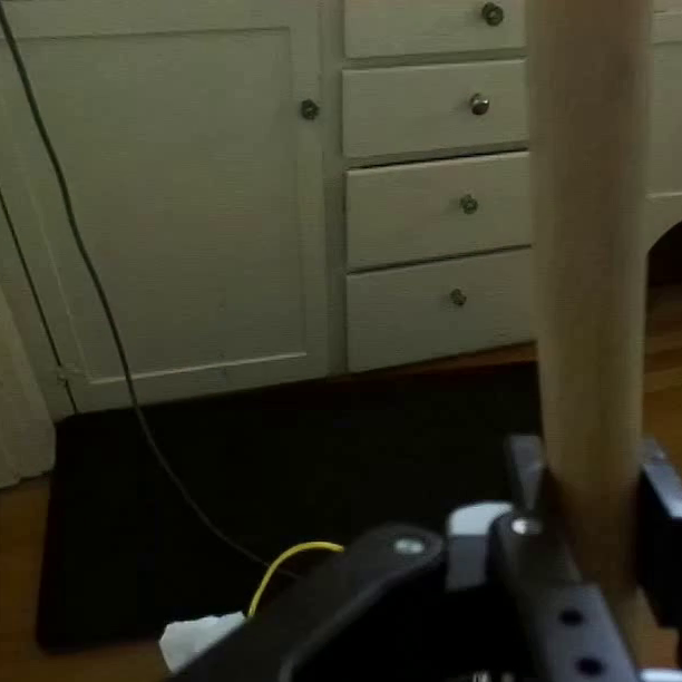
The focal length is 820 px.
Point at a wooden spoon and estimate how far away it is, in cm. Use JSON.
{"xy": [590, 245], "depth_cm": 12.0}
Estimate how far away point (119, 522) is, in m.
1.408
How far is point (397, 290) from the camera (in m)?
1.587
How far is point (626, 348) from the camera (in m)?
0.132
